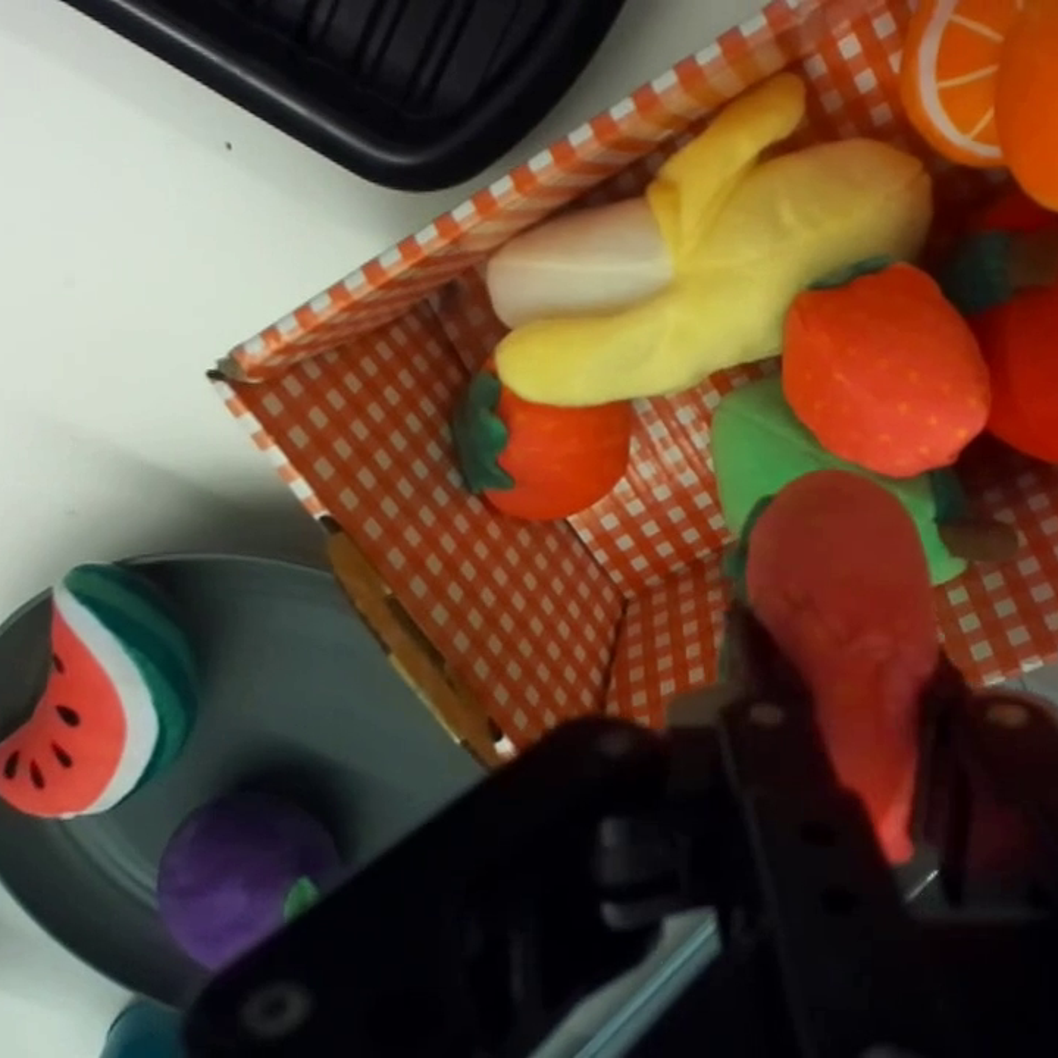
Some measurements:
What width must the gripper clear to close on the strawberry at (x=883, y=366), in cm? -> 4.9 cm
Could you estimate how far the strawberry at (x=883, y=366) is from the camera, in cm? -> 26.4 cm
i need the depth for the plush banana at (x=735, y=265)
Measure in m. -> 0.285 m
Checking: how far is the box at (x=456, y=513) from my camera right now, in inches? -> 12.9 in
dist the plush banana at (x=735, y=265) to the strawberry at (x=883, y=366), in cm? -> 5.0 cm
